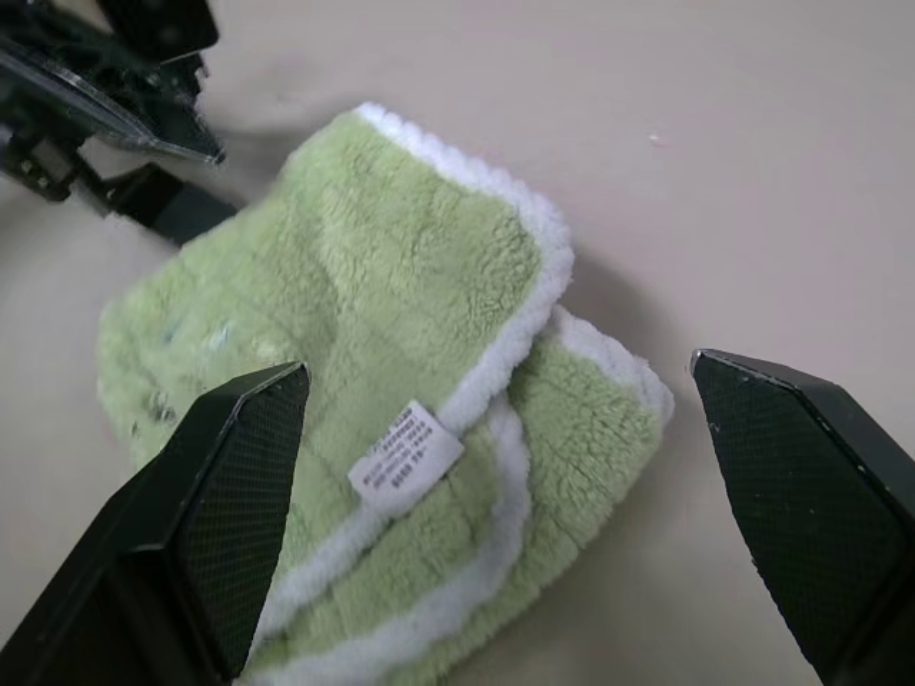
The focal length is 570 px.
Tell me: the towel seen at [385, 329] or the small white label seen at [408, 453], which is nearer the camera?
small white label

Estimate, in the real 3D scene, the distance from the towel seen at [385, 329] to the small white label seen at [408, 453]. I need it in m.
0.040

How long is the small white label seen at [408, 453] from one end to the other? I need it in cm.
2.7

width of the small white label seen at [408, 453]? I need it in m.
0.018

